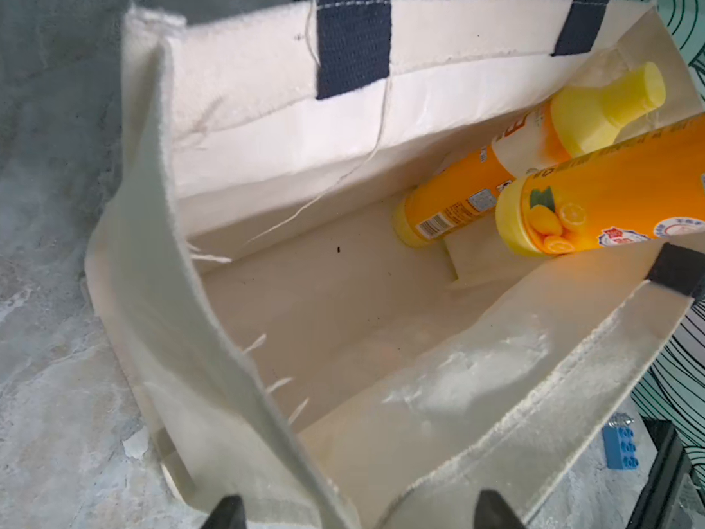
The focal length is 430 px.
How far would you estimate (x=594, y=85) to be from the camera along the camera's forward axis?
286mm

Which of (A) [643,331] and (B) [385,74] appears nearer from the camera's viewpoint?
(B) [385,74]

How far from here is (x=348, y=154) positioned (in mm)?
184

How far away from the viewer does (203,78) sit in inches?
4.19

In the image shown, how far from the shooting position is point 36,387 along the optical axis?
26.0 centimetres

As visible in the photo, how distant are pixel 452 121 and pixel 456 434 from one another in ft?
0.469

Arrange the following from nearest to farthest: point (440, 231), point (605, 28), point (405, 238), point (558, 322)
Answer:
point (558, 322), point (605, 28), point (440, 231), point (405, 238)

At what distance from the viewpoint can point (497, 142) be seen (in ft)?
1.080

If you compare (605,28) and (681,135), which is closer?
(681,135)

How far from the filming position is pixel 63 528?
9.87 inches

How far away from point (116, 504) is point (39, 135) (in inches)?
9.08

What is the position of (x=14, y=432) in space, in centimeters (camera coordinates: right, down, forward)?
(-19.3, 9.0, 25.0)

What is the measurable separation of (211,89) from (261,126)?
2.6cm

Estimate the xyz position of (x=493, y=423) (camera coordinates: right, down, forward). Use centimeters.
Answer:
(5.2, 5.5, 15.7)

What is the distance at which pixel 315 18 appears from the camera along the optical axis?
126 millimetres

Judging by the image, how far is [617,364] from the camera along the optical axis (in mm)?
191

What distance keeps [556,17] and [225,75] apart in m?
0.185

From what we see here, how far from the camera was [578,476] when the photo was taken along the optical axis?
50.6cm

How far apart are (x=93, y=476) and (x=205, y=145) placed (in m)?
0.235

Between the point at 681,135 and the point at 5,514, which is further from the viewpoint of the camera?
the point at 5,514

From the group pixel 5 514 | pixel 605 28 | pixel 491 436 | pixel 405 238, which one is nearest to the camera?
pixel 491 436

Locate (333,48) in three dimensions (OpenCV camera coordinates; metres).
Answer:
(-0.006, -0.065, 0.138)

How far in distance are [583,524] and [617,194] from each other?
430 millimetres
